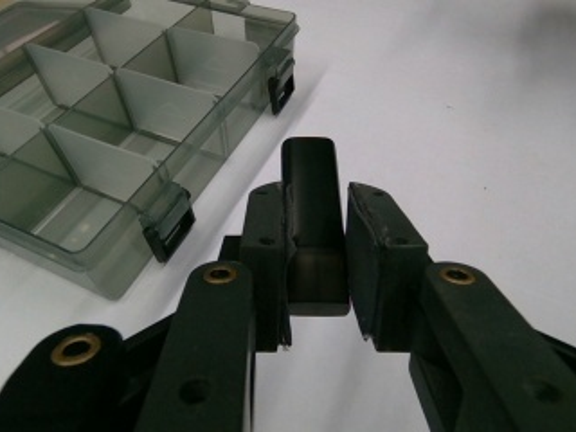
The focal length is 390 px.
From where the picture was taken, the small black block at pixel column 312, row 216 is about 100 millimeters away.
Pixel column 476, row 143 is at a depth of 232 millimeters.
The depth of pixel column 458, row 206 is 203 millimeters.
